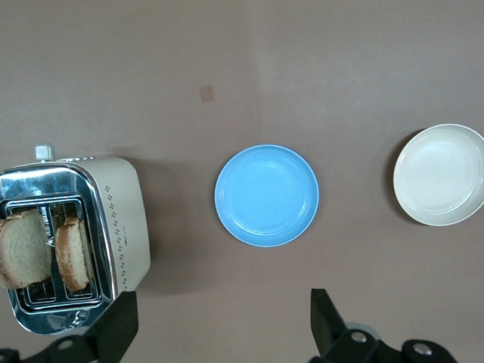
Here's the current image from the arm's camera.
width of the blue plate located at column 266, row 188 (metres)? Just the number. 0.20
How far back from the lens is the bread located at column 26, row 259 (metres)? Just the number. 0.39
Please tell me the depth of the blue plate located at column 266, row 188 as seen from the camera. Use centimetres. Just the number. 58
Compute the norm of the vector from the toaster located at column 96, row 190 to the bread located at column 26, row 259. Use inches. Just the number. 5
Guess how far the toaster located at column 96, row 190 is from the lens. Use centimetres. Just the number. 40
